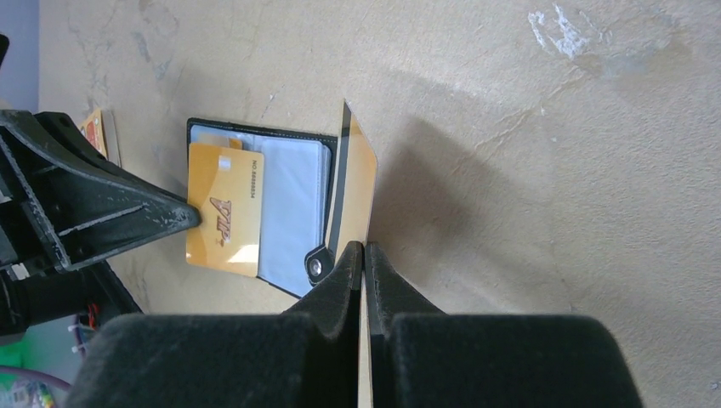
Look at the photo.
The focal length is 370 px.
the depth at the point at column 635, row 161? [inches] 5.1
What is the distance between the point at column 372, row 272 and the point at column 173, row 150, measured point to point? [inches] 10.8
How much more distant than the point at column 550, row 206 is the point at column 151, row 239? [inches] 3.8
